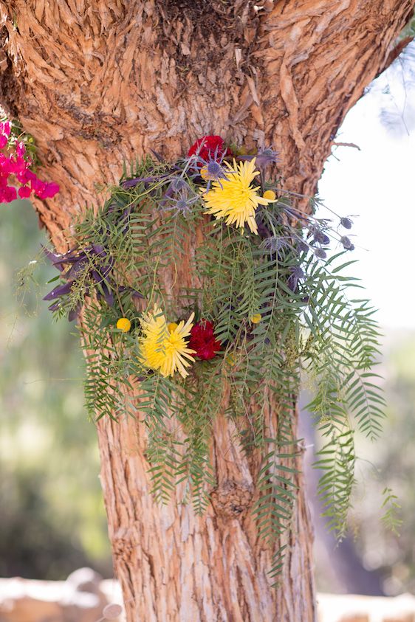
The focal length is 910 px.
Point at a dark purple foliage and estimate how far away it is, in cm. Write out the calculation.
Position in the image: (91, 276)
Opposite edges: (60, 275), (139, 292)
Span in the image = √((139 − 60)² + (292 − 275)²) = 81 px
True span ≈ 13.5 cm
Depth = focal length × true span / span in the image = 910 × 13.5 / 81 = 151.7 cm
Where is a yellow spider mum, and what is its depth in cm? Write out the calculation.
Position in the image: (236, 196)
Opposite edges: (233, 223), (240, 162)
Span in the image = √((240 − 233)² + (223 − 162)²) = 61 px
True span ≈ 9.9 cm
Depth = focal length × true span / span in the image = 910 × 9.9 / 61 = 147.7 cm
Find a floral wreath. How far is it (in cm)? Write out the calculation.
Position in the image: (222, 325)
Opposite edges: (134, 162), (340, 537)
Span in the image = √((340 − 134)² + (537 − 162)²) = 428 px
True span ≈ 71.8 cm
Depth = focal length × true span / span in the image = 910 × 71.8 / 428 = 152.7 cm
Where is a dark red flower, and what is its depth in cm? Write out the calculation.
Position in the image: (209, 148)
Opposite edges: (189, 149), (227, 148)
Span in the image = √((227 − 189)² + (149 − 148)²) = 38 px
True span ≈ 6.5 cm
Depth = focal length × true span / span in the image = 910 × 6.5 / 38 = 155.7 cm
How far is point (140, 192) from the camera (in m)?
1.537
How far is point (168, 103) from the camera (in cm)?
162.0
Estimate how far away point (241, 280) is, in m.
1.517
